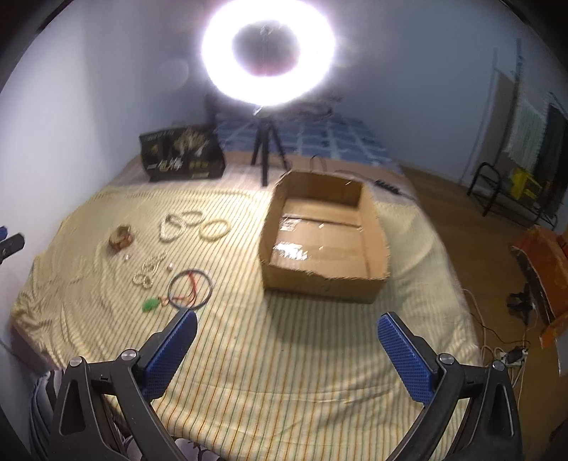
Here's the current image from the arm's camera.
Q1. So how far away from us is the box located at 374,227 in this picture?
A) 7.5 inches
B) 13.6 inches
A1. B)

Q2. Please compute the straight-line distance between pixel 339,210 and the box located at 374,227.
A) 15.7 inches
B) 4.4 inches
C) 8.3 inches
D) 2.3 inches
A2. B)

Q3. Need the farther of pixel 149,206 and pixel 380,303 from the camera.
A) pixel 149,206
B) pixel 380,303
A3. A)

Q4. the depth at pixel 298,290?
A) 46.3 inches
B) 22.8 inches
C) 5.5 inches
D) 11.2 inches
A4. D)

